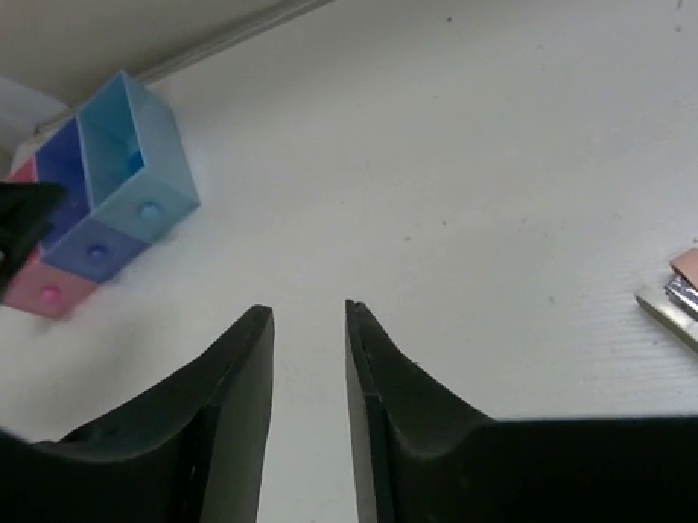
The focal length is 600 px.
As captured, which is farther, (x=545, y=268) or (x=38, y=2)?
(x=38, y=2)

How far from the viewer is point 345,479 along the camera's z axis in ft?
1.344

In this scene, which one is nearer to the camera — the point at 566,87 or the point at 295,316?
the point at 566,87

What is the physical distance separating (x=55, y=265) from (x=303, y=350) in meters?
0.289

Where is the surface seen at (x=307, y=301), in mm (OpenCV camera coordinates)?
(-33, 32, 480)

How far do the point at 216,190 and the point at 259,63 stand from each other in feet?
0.493

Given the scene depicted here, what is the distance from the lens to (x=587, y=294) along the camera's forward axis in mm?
372

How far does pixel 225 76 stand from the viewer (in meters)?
0.648

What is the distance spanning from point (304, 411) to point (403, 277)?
0.122 meters

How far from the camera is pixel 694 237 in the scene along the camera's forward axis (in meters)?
0.352

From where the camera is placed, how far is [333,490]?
41.1cm

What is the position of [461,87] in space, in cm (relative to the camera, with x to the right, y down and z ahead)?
(9.0, -13.9, 47.7)

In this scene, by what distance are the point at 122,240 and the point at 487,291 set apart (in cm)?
37.0

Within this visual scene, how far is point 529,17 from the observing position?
0.468m

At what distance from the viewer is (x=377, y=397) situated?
3.45 inches

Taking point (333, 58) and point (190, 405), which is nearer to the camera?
point (190, 405)

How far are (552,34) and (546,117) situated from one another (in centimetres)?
7.4

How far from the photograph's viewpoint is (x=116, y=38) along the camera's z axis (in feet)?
2.406

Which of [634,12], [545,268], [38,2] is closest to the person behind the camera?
[545,268]

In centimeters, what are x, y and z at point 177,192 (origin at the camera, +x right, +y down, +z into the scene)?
(-16.4, -6.6, 56.6)

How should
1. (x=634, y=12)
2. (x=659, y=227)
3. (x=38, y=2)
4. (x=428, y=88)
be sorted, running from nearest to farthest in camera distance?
(x=659, y=227) < (x=634, y=12) < (x=428, y=88) < (x=38, y=2)

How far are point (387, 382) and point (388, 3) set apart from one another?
53.2 centimetres

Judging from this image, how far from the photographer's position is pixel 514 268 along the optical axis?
402 millimetres
